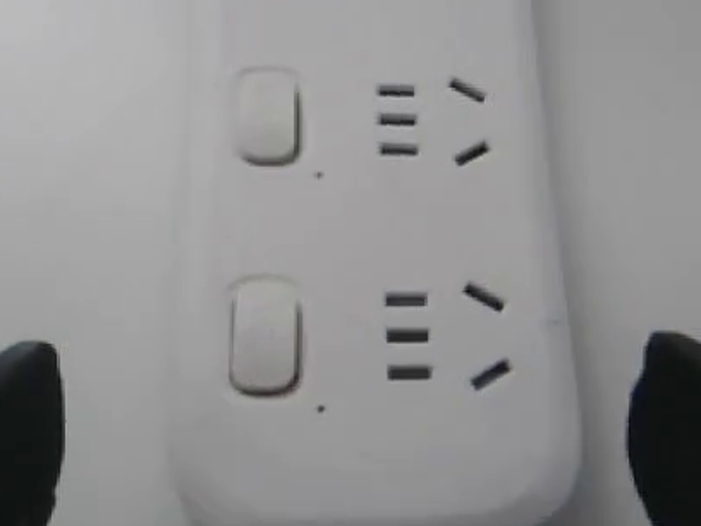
I want to know how far the spot at column 660, row 281 is from the camera. Round it.
It's 18cm away.
The spot at column 461, row 502 and the spot at column 16, row 24: which is further from the camera?
the spot at column 16, row 24
camera to the spot at column 181, row 112 distance pls
Round it.
About 18cm.
The spot at column 572, row 509 closer than 7.3cm to the lens? Answer yes or no.
no
Now find how far the spot at column 28, row 35 is from the spot at column 572, row 509. Round it.
I'd say 15cm.
